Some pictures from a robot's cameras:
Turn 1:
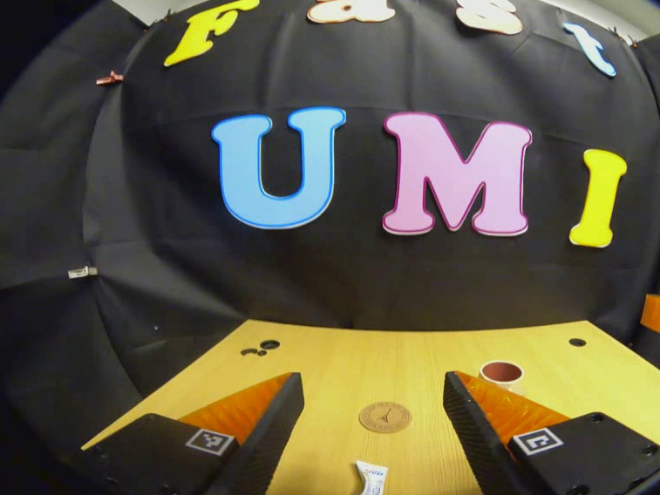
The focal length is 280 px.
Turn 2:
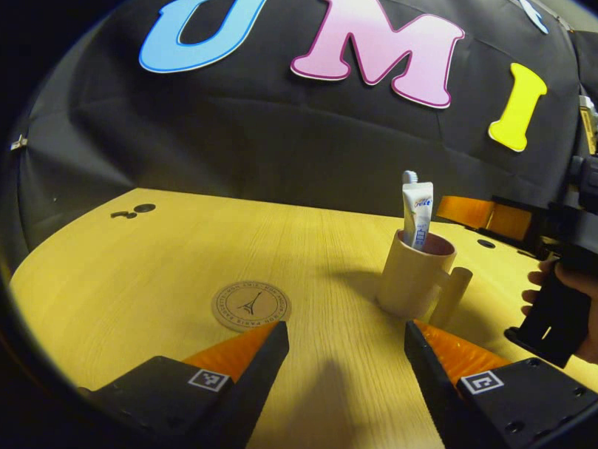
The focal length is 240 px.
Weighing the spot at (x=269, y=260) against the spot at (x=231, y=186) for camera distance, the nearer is the spot at (x=269, y=260).
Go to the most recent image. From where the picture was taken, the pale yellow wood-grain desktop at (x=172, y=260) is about 29.3 centimetres away.
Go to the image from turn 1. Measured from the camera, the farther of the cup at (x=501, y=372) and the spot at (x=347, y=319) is the spot at (x=347, y=319).
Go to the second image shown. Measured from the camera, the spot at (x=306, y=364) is 17.5 centimetres away.
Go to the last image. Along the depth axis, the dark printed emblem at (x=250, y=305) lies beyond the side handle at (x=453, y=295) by 6.2 centimetres.
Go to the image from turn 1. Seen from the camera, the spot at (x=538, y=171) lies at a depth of 51.1 centimetres.
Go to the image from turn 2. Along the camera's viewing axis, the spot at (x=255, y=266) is 31.4 centimetres out.
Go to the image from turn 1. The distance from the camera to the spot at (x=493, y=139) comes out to 51.8 centimetres.
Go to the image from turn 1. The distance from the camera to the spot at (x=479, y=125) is 52.0 centimetres.
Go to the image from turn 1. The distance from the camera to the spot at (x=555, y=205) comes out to 52.0 centimetres.
